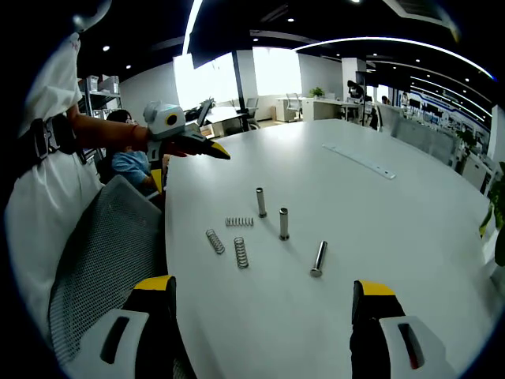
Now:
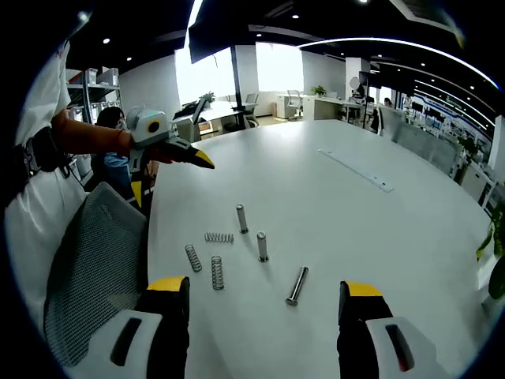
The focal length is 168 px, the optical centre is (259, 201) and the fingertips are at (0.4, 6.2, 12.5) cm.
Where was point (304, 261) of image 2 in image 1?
[322, 238]
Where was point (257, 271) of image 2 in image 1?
[279, 248]
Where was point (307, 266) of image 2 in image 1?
[325, 240]
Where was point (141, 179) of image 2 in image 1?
[161, 168]
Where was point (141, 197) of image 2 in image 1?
[161, 184]
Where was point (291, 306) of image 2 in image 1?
[315, 278]
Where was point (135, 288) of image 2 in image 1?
[152, 274]
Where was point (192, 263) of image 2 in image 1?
[215, 246]
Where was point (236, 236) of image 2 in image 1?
[255, 219]
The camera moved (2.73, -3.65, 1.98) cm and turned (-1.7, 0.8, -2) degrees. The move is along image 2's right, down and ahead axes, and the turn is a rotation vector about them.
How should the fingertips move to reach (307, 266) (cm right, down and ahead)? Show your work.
Same point in image 1: (325, 240)
Lens distortion: small
Corrected for the turn = (325, 240) rotated by (1.7, -0.8, 2) degrees = (321, 237)
Parallax in y = 237 - 266 = -29 px
Pixels from centre = 237 - 201 = 36 px
Depth = (focal length * move down - pixels from centre * move ahead) / parallax = (168 * (-3.65) - 36 * 1.98) / (-29) = (-613.2 - 71.28) / (-29) = -684.48 / (-29) = 23.6 cm
Right of the camera ~ 7.3 cm
Down from the camera ~ 9.9 cm
From the fingertips = (right, down, depth) - fingertips = (7.3, 9.9, 23.6) - (0.4, 6.2, 12.5) = (6.9, 3.7, 11.1) cm
Between the fingers? no
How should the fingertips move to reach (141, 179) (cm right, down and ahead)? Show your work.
Same point in image 1: (161, 168)
Lens distortion: too large to triangulate
Depth ~ 23.9 cm
Right of the camera ~ -20.6 cm
Down from the camera ~ -3.9 cm
From the fingertips = (right, down, depth) - fingertips = (-20.6, -3.9, 23.9) - (0.4, 6.2, 12.5) = (-21.0, -10.1, 11.4) cm
Between the fingers? no
